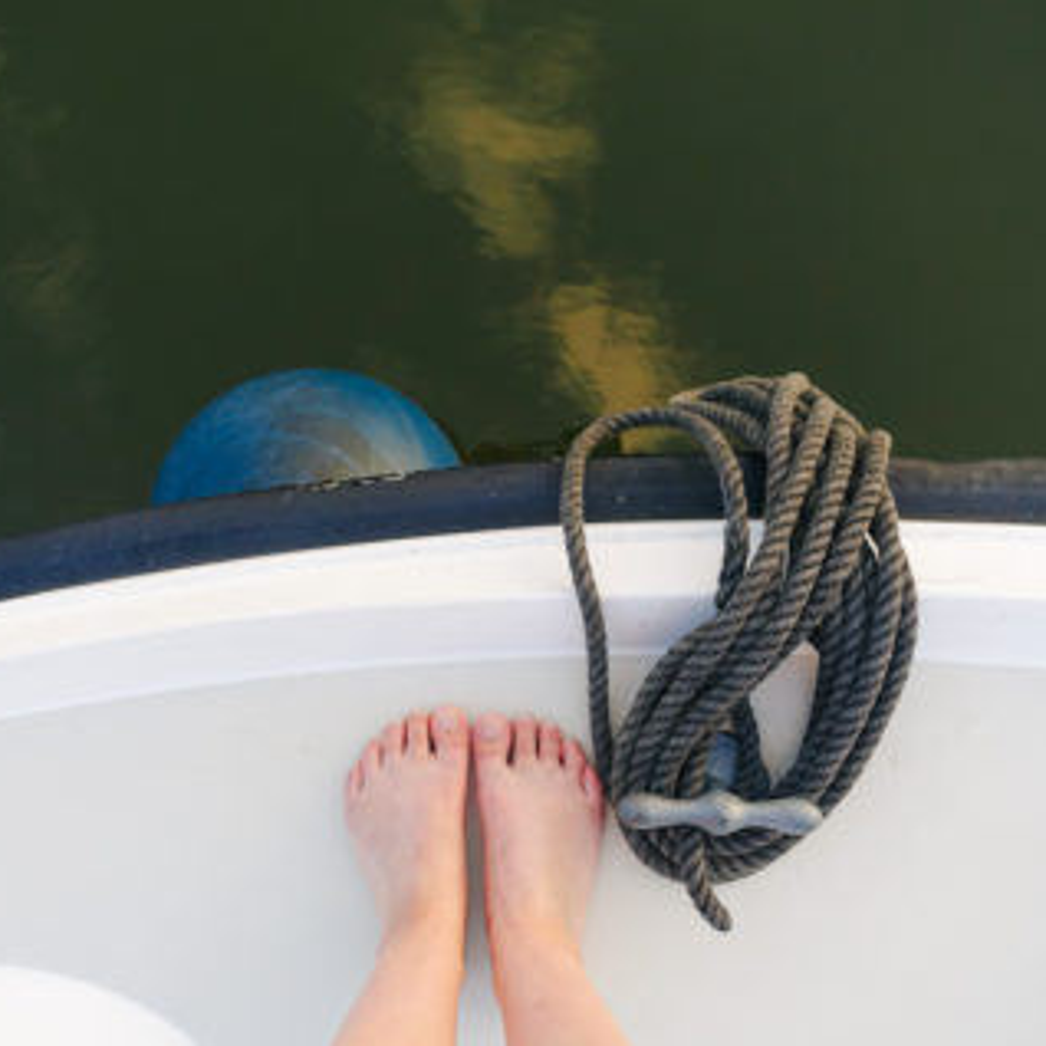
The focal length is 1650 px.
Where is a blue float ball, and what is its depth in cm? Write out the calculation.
Pixel: (300, 435)
Endpoints: (166, 455), (432, 422)
Size in pixels = sqrt((432 - 166)^2 + (455 - 422)^2) = 268 px
Actual size ≈ 28.1 cm
Depth = focal length * actual size / size in pixels = 1650 * 28.1 / 268 = 173.0 cm
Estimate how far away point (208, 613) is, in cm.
125.2
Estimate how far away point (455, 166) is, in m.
2.205
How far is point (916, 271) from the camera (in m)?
2.142
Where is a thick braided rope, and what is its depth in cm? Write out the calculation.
Pixel: (758, 616)
Endpoints: (705, 912), (804, 379)
Size in pixels = sqrt((804 - 705)^2 + (912 - 379)^2) = 542 px
Actual size ≈ 39.1 cm
Depth = focal length * actual size / size in pixels = 1650 * 39.1 / 542 = 119.0 cm
